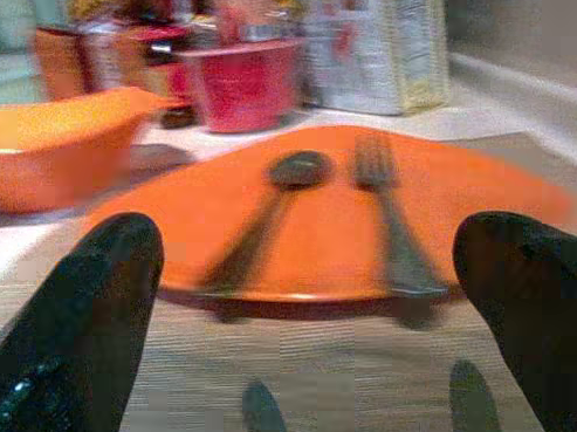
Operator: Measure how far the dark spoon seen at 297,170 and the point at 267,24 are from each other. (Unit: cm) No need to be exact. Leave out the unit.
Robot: 20
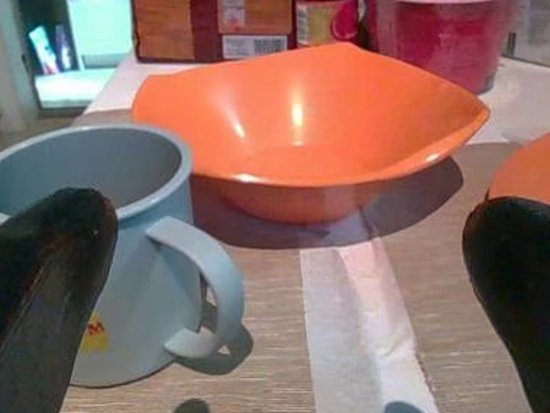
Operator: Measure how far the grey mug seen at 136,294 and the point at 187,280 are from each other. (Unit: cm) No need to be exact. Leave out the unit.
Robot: 2
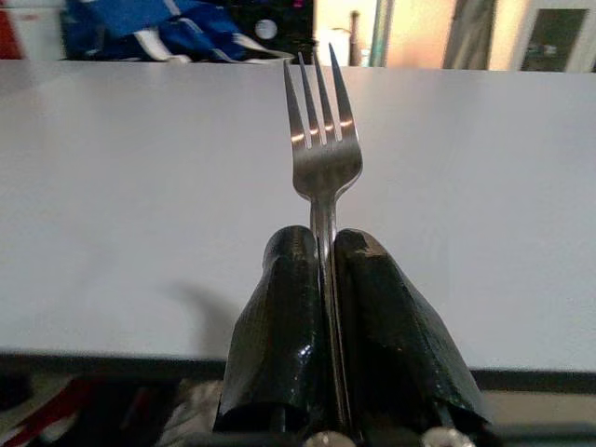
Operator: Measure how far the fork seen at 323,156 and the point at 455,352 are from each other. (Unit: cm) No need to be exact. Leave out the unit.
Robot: 7
